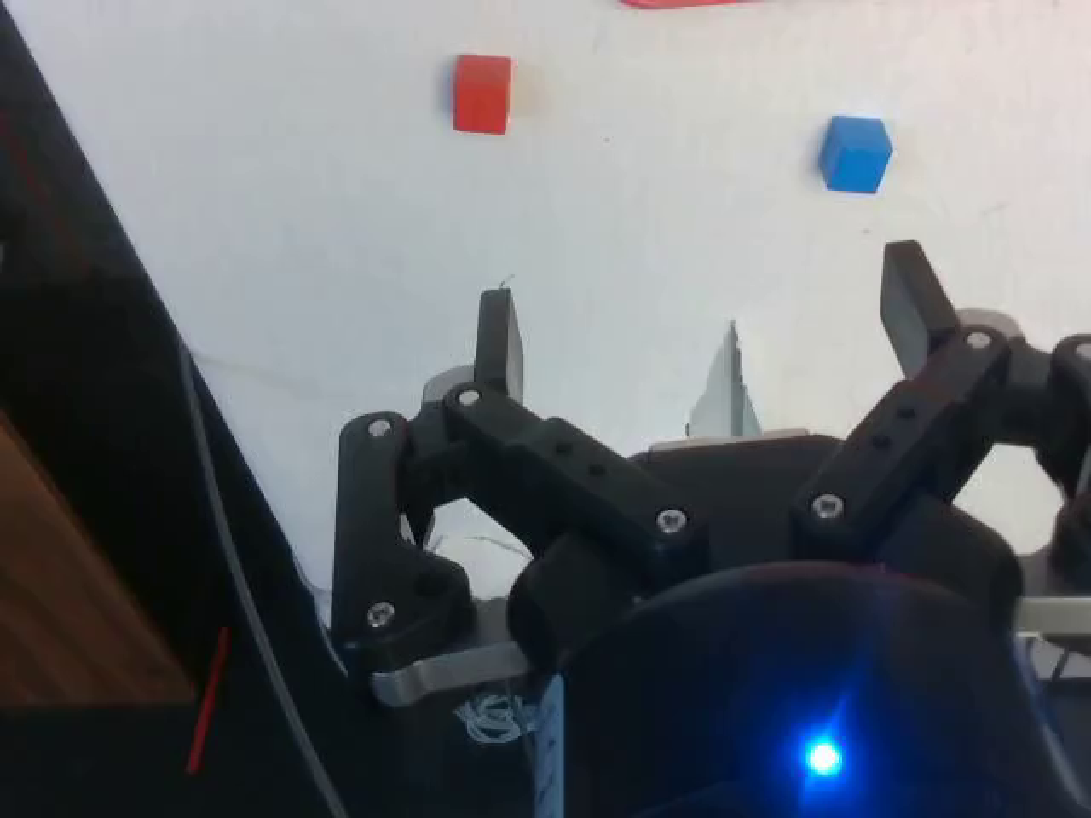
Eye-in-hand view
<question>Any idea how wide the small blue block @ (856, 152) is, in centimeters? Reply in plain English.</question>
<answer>From the image, the width of the small blue block @ (856, 152) is estimated at 4.3cm.</answer>
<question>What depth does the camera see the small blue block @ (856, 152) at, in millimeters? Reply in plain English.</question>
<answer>The small blue block @ (856, 152) appears at a camera distance of 568mm.</answer>
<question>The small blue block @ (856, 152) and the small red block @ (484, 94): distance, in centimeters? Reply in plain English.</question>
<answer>Measured point to point, the small blue block @ (856, 152) and the small red block @ (484, 94) are 20.4cm apart.</answer>
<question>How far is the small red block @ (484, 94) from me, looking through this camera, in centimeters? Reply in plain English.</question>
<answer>The small red block @ (484, 94) is at a depth of 54.8cm.</answer>
